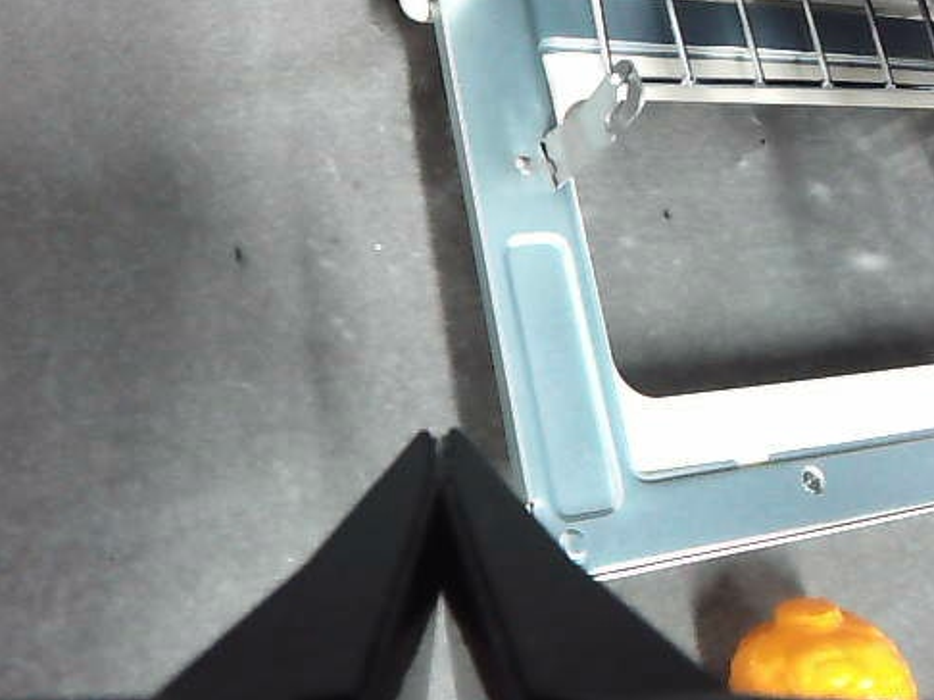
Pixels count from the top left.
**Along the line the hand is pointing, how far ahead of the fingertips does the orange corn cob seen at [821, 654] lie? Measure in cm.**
6.9 cm.

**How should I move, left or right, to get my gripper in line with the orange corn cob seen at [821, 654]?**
Right.

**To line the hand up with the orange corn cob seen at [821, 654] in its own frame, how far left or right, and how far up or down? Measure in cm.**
Right 9.6 cm, down 10.6 cm.

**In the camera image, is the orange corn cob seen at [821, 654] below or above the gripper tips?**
Below.

